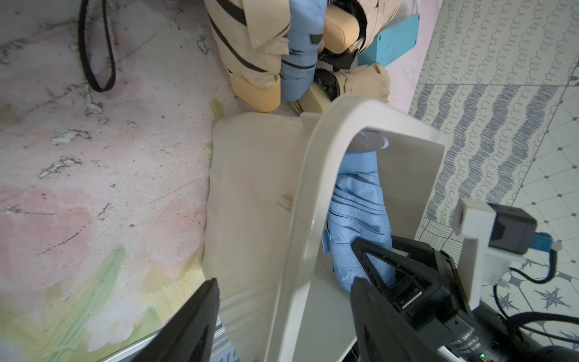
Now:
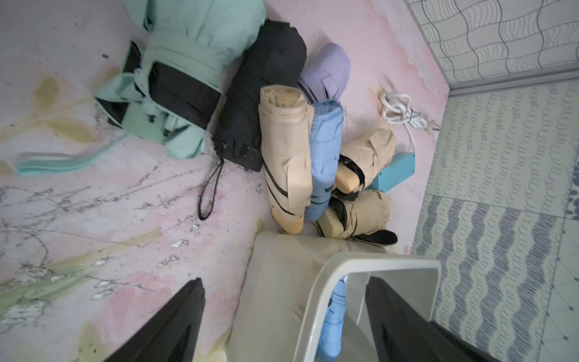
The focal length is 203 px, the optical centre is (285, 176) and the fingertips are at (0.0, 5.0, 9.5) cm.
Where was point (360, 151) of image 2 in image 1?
out of view
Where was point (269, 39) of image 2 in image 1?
out of view
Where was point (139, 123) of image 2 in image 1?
out of view
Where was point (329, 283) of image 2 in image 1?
[337, 140]
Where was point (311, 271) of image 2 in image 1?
[300, 138]
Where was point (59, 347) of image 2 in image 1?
out of view
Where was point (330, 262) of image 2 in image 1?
[336, 106]
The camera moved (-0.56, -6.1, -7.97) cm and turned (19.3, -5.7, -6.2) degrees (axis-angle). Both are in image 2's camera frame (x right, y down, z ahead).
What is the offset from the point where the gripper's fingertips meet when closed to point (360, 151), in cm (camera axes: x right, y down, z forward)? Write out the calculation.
Same point in image 1: out of view, so can't triangulate
Estimated depth ~ 32.1 cm
Right of the camera ~ 11.9 cm
Down from the camera ~ -3.7 cm
From the fingertips = (right, down, depth) - fingertips = (11.9, -3.7, 32.1) - (0.0, 5.0, 9.5) = (11.9, -8.7, 22.6) cm
Between the fingers? no
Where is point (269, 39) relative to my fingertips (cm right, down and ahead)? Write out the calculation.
Same point in image 1: out of view, so can't triangulate
Estimated depth ~ 21.8 cm
Right of the camera ~ -1.7 cm
Down from the camera ~ -13.7 cm
From the fingertips = (right, down, depth) - fingertips = (-1.7, -13.7, 21.8) - (0.0, 5.0, 9.5) = (-1.7, -18.7, 12.3) cm
Between the fingers? no
